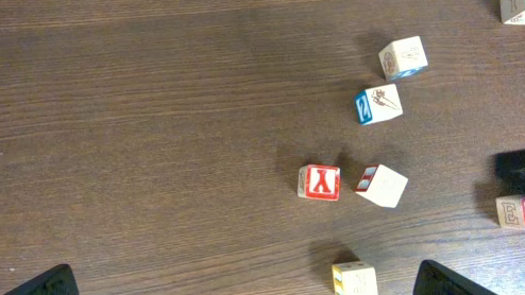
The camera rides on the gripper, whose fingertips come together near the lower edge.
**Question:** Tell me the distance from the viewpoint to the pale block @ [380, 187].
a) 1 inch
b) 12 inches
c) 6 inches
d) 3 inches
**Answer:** b) 12 inches

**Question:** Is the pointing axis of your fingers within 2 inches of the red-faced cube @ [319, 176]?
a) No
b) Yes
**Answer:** a) No

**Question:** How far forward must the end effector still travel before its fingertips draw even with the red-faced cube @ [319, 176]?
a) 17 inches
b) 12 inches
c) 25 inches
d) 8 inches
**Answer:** d) 8 inches

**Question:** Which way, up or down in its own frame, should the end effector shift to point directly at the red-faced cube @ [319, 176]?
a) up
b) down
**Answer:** b) down

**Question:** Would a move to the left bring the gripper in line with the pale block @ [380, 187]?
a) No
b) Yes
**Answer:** a) No

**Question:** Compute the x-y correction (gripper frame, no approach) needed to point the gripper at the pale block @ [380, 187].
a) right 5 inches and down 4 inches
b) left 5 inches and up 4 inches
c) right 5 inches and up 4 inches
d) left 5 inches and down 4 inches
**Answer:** a) right 5 inches and down 4 inches

